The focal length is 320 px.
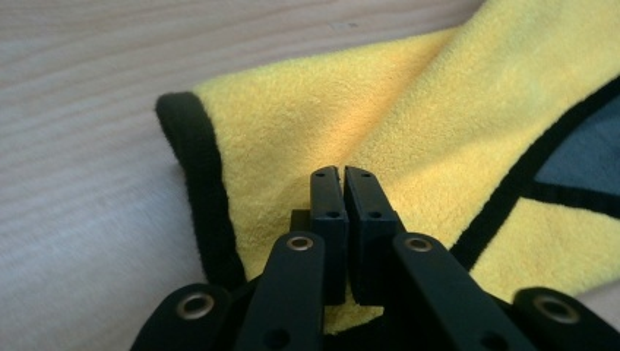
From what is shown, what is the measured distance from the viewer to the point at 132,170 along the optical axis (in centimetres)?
10.6

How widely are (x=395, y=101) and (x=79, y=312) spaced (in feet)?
0.433

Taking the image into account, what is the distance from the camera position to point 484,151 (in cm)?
14.2

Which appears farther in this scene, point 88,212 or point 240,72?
point 240,72

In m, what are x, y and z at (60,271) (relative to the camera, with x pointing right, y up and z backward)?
(-0.070, -0.027, -0.088)

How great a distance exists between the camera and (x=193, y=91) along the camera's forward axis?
0.118m

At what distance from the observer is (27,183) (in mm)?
95

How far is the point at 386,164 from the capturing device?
4.64 inches

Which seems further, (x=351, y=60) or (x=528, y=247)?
(x=351, y=60)

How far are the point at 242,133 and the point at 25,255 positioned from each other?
0.226 feet

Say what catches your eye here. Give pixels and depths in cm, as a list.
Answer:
- yellow cloth (380, 110): 13.7 cm

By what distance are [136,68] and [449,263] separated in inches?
5.02

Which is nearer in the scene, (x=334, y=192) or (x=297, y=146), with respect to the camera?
(x=334, y=192)

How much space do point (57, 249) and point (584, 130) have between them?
239mm

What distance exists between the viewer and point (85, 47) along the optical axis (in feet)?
0.397

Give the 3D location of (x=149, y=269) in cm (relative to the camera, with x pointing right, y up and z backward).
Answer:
(-4.8, -2.8, -9.5)

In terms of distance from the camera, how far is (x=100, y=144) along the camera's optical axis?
0.348ft

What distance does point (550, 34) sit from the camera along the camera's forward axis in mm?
185
